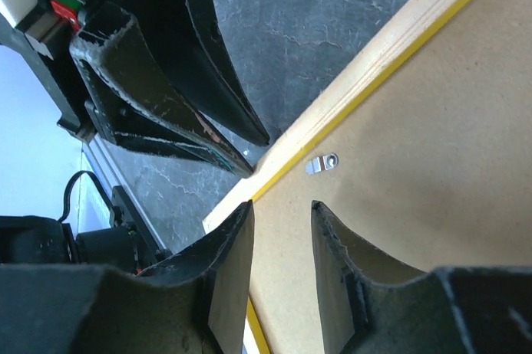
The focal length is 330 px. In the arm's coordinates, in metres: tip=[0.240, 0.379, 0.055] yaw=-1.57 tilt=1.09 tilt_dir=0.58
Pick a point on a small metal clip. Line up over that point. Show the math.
Small metal clip: pixel (324, 162)
Going straight down, the gripper lands at: (333, 200)
Offset right in the picture ≈ -0.005 m
Offset up in the picture ≈ 0.019 m
Picture right, in the arm's axes = (cos(yaw), sin(yaw)) = (cos(-1.57), sin(-1.57)) = (0.001, -1.000)
Picture up, in the arm's axes = (-sin(yaw), cos(yaw)) = (1.000, 0.001)
Move = offset right * picture right + offset up * picture up = -0.005 * (0.001, -1.000) + 0.019 * (1.000, 0.001) = (0.019, 0.005) m
New position = tip + move = (0.240, 0.379) + (0.019, 0.005) = (0.259, 0.384) m
Distance to move = sqrt(0.019^2 + 0.005^2) = 0.01965 m
Lined up before the move (within 0.02 m)? 0.01965 < 0.02, so yes
